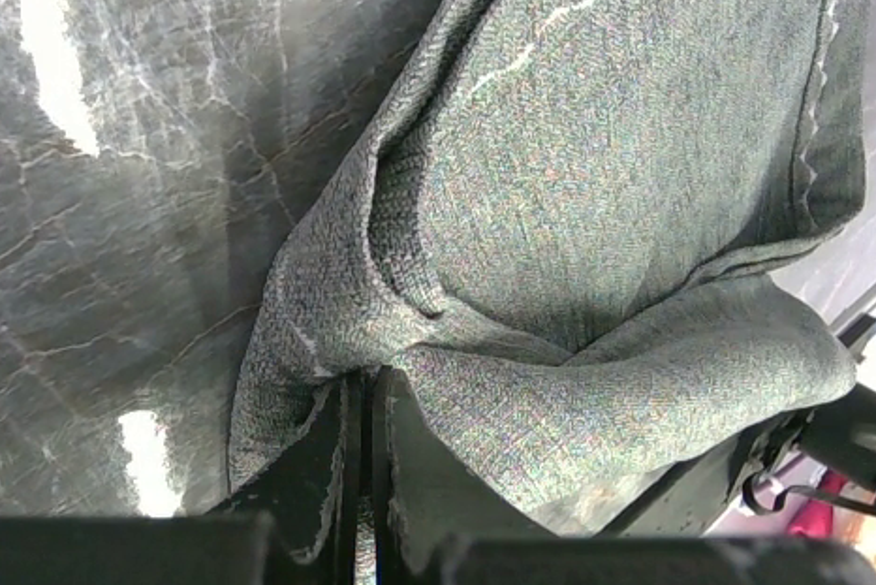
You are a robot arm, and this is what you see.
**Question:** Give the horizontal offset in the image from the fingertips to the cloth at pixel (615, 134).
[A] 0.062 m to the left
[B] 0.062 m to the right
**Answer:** [B] 0.062 m to the right

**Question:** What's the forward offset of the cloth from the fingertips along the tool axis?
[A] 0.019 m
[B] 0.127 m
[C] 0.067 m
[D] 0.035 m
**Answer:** [C] 0.067 m

